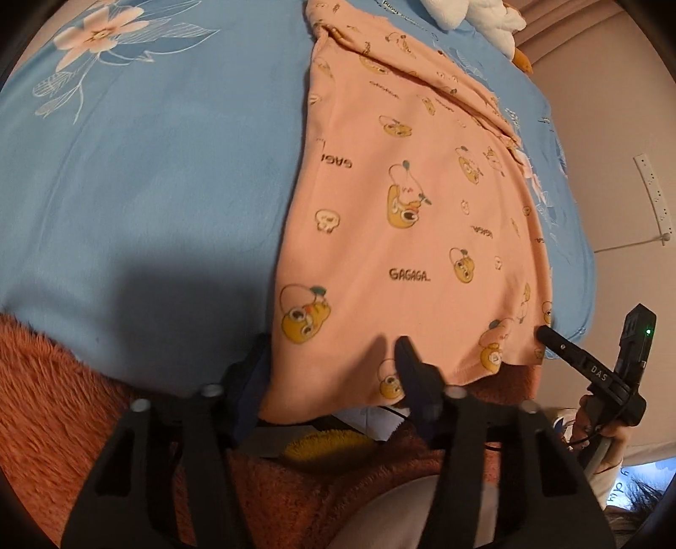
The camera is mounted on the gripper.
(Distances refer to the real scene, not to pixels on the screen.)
The vector from the spot at pixel (445,208) to the spot at pixel (273,269) has a length of 127 millimeters.
The distance from the spot at pixel (338,351) to the spot at pixel (350,337) is 9 millimeters.
The z-distance from the camera to the spot at pixel (273,269) is 110 millimeters.
Relative to the camera, the spot at pixel (350,337) sits at a depth of 117 millimeters.
Given the spot at pixel (513,372) and the spot at pixel (445,208), the farther one from the lens is the spot at pixel (513,372).
Seen from the camera, the spot at pixel (282,187) lies at a depth of 119 millimeters.
A string stretched from the spot at pixel (282,187) to the spot at pixel (513,372) would measure 295 millimeters.
The spot at pixel (338,351) appears at a camera distance of 113 millimeters.
